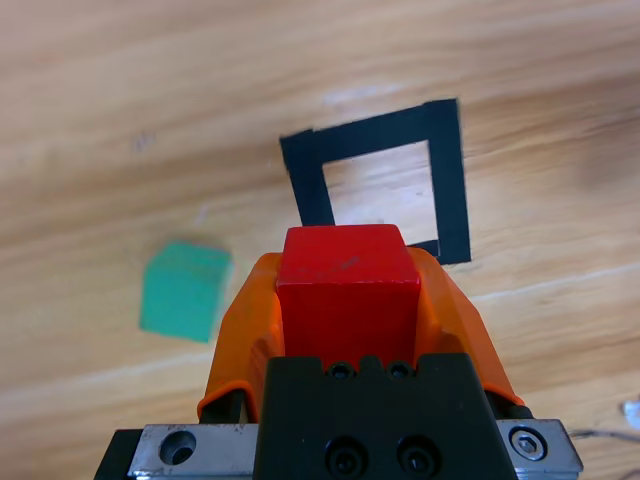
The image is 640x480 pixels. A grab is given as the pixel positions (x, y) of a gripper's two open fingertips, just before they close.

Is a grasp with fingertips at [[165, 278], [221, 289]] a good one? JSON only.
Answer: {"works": false, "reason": "too_narrow"}

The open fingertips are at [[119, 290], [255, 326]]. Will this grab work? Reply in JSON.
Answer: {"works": true}

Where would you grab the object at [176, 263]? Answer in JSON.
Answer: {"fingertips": [[141, 272], [244, 294]]}

